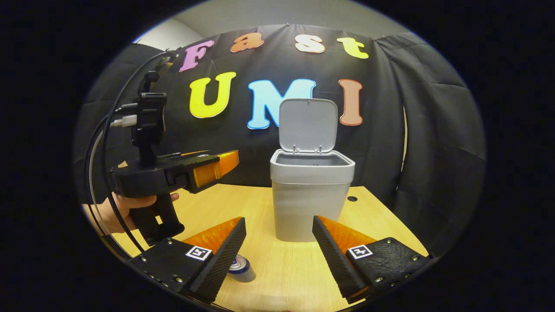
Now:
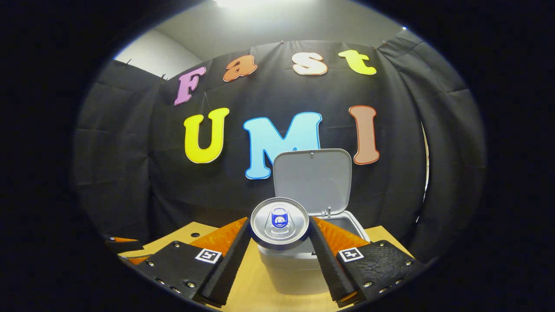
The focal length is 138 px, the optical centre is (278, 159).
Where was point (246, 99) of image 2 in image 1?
[251, 66]
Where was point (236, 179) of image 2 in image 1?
[237, 131]
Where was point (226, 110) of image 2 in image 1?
[233, 73]
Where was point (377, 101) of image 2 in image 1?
[364, 78]
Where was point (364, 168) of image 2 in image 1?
[349, 128]
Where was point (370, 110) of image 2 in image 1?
[357, 84]
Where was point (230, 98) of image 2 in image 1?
[237, 65]
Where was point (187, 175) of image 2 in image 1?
[190, 130]
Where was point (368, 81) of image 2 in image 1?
[359, 63]
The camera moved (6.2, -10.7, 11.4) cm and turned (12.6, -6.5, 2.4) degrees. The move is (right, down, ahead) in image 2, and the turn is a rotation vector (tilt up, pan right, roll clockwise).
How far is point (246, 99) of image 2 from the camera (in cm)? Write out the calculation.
Same point in image 1: (251, 66)
Lens distortion: too large to triangulate
Depth ~ 59.6 cm
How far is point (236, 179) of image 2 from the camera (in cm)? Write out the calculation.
Same point in image 1: (237, 131)
Lens distortion: too large to triangulate
Depth ~ 59.9 cm
